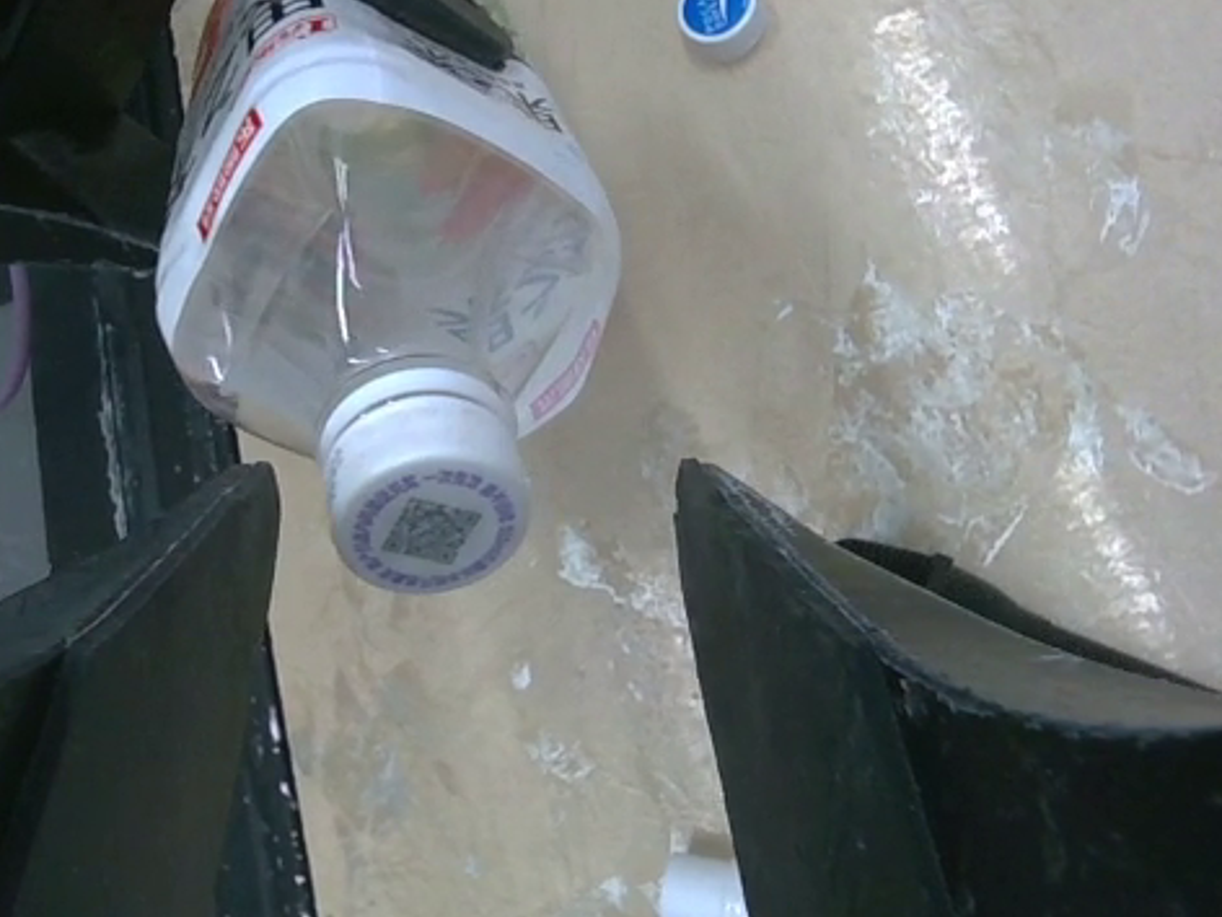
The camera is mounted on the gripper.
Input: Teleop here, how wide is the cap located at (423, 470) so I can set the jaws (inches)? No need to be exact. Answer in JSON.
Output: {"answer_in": 1}
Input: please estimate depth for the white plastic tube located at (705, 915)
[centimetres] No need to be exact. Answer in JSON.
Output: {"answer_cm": 31}
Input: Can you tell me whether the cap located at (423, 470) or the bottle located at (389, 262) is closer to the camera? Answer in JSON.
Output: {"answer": "cap"}
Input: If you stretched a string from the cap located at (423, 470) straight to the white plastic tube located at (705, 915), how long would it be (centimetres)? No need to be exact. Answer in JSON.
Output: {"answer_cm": 24}
